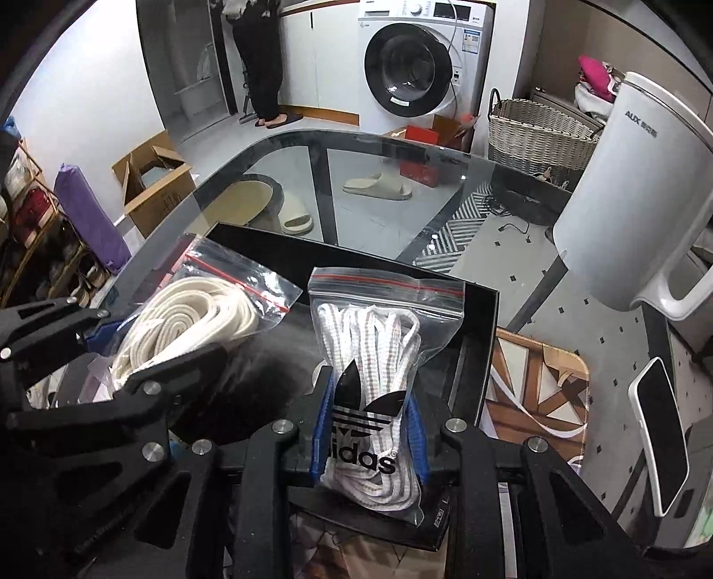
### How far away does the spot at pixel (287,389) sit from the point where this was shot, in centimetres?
16.3

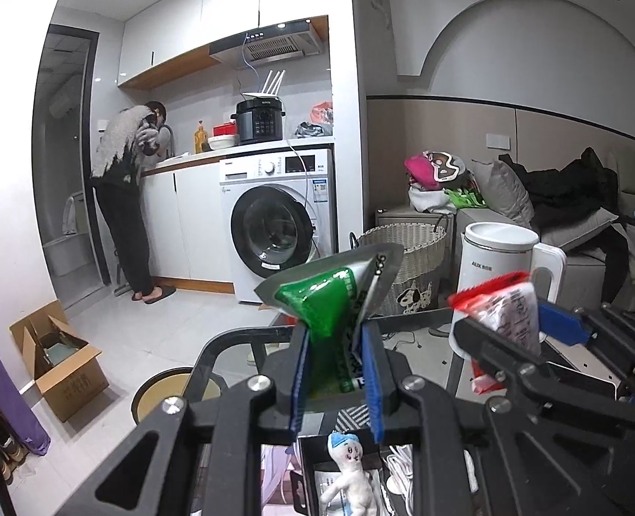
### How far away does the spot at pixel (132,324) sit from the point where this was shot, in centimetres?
142.6

